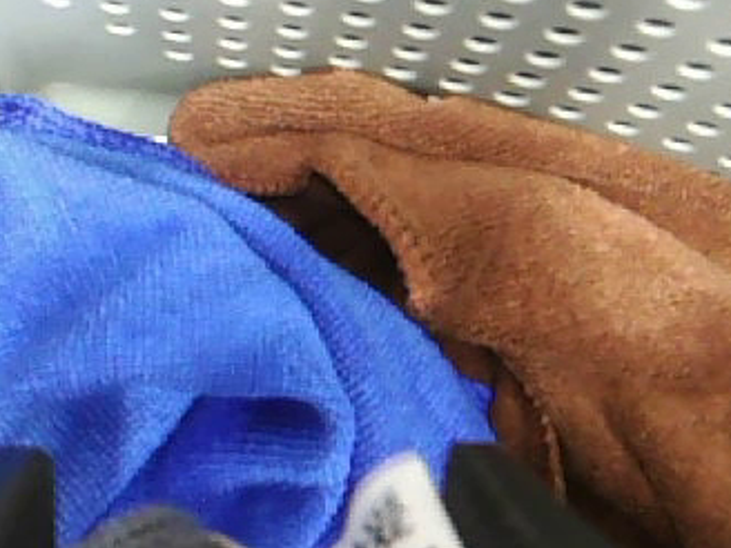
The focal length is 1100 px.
distance camera the spot at pixel x=511, y=415
a: 652mm b: 113mm c: 364mm d: 203mm
d
Tell me how far into the scene the spot at pixel x=96, y=110 sits, measured from the camera.
a: 325mm b: 221mm c: 479mm
b
depth of the spot at pixel x=223, y=114
a: 208mm b: 116mm
a
Say the depth of the spot at pixel x=52, y=308.
a: 338mm b: 155mm c: 737mm
b
how far away is the spot at pixel x=649, y=201 from the camera in this shot
a: 213mm b: 357mm
a
Range to the spot at pixel x=402, y=183?
a: 196mm b: 827mm c: 1698mm d: 403mm
a
